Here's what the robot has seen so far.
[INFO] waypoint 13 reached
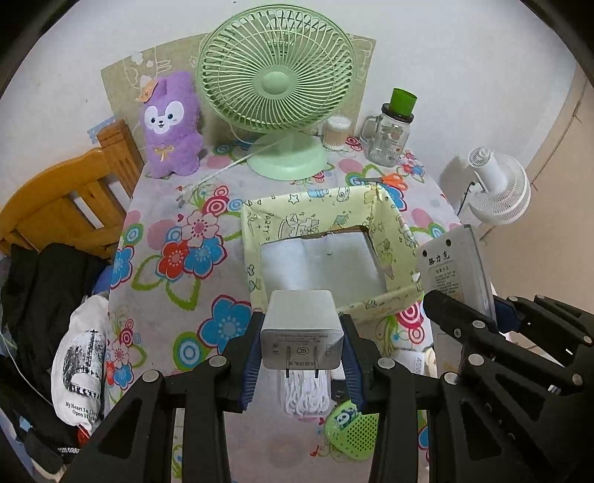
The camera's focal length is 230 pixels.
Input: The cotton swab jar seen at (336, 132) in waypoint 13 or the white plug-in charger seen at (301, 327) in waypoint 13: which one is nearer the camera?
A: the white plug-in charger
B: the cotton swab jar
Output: A
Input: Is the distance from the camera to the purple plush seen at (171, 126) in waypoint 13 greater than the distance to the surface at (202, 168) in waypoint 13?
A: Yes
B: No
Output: B
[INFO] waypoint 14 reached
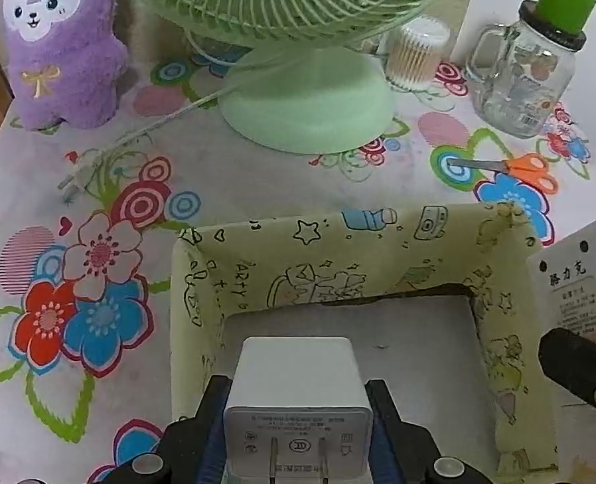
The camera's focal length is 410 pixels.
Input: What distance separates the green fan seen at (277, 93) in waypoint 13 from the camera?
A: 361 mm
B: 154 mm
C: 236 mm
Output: C
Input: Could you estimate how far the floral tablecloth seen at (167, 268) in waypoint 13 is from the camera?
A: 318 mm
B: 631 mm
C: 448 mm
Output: A
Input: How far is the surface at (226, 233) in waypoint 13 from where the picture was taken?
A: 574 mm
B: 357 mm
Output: B
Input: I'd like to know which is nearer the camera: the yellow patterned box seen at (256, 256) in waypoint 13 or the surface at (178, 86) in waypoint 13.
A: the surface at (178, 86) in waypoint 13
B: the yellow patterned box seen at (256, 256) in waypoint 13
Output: B
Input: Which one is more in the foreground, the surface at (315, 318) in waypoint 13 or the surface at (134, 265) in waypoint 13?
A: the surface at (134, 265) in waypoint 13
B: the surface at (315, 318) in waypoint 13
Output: B
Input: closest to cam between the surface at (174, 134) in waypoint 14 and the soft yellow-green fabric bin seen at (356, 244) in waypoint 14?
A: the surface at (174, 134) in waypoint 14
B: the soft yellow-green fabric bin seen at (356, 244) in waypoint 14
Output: B
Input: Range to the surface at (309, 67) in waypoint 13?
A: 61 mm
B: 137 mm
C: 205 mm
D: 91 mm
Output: C
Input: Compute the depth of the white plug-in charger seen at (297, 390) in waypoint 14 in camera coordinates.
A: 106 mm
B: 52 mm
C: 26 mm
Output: A
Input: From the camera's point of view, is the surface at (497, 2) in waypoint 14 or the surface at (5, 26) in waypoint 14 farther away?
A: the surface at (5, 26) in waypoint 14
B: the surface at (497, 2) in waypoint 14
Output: B
